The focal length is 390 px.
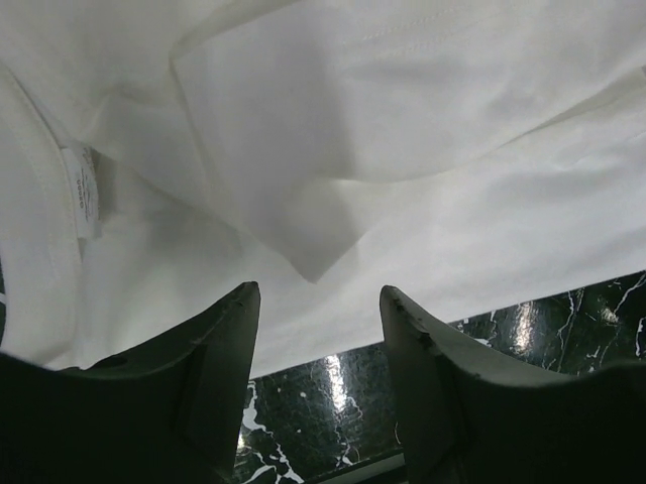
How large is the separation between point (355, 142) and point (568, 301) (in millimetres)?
188

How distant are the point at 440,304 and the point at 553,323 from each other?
0.321 ft

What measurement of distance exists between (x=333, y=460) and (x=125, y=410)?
234 mm

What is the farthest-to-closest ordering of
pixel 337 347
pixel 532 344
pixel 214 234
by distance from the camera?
pixel 532 344
pixel 337 347
pixel 214 234

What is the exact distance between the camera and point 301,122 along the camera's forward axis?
0.131m

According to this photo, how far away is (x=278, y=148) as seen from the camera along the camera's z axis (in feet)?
0.439

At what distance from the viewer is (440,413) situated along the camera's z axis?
7.7 cm

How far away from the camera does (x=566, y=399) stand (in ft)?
0.138

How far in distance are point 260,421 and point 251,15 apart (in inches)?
7.63

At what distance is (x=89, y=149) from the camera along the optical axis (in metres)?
0.128

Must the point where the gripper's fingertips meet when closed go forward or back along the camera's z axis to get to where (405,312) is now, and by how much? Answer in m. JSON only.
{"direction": "back", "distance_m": 0.033}

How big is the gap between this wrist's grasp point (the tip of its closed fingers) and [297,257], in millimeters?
23

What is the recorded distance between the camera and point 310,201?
0.490 ft

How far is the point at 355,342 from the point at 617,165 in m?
0.155

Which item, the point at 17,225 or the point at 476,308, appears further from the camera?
the point at 476,308

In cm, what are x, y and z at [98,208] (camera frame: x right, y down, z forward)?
(-8.0, -1.3, 13.7)

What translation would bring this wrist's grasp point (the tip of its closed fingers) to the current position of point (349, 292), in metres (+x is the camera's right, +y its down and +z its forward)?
(0.014, 0.003, 0.033)

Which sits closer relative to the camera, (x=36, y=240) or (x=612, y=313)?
(x=36, y=240)

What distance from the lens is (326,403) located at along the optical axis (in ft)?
0.732

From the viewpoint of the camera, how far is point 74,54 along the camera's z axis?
11.2 cm

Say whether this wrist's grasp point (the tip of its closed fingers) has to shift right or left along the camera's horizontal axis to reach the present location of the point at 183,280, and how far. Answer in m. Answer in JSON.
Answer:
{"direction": "left", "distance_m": 0.056}

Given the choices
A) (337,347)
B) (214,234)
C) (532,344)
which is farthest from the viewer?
(532,344)

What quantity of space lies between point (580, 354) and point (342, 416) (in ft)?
0.580

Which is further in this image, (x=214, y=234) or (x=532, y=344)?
(x=532, y=344)

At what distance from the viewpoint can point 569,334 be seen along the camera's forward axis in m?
0.258

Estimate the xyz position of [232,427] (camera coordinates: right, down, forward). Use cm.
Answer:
(-2.6, 5.2, 11.1)

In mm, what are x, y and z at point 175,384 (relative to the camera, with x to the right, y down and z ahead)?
(-26, 24, 67)
